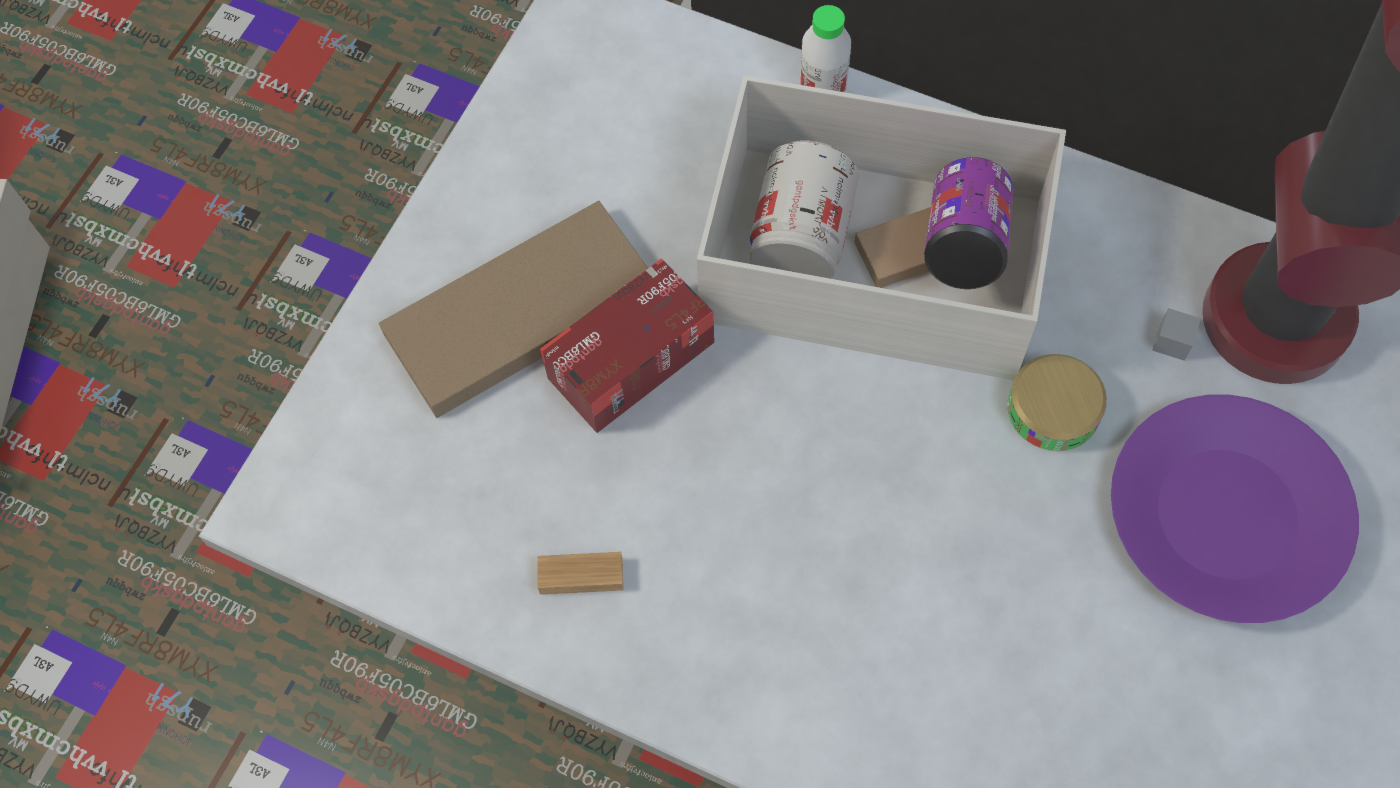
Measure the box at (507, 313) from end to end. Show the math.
Physical span ≈ 24.2 cm
Endpoints: (407, 370), (630, 243)
Span in pixels = √((630 - 407)² + (370 - 243)²) = 257 px
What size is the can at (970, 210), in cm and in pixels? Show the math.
Physical span ≈ 12.5 cm
Endpoints: (963, 288), (975, 157)
Span in pixels = √((975 - 963)² + (288 - 157)²) = 132 px
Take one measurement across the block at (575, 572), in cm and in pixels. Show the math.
Physical span ≈ 7.3 cm
Endpoints: (538, 575), (622, 570)
Span in pixels = √((622 - 538)² + (575 - 570)²) = 84 px
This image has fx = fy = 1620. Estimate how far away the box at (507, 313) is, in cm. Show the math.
Distance = focal length · physical span / span in pixels = 1620 · 24.2 / 257 = 152.5 cm
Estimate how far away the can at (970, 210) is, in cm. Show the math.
Distance = focal length · physical span / span in pixels = 1620 · 12.5 / 132 = 153.4 cm
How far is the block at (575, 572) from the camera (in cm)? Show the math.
Distance = focal length · physical span / span in pixels = 1620 · 7.3 / 84 = 140.8 cm
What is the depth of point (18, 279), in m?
2.44
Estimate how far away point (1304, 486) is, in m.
1.44
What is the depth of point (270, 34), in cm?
273.0
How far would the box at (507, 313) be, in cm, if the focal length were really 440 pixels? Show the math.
Distance = focal length · physical span / span in pixels = 440 · 24.2 / 257 = 41.4 cm
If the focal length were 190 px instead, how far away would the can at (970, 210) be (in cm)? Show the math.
Distance = focal length · physical span / span in pixels = 190 · 12.5 / 132 = 18.0 cm
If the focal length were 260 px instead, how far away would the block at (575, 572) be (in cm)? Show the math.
Distance = focal length · physical span / span in pixels = 260 · 7.3 / 84 = 22.6 cm
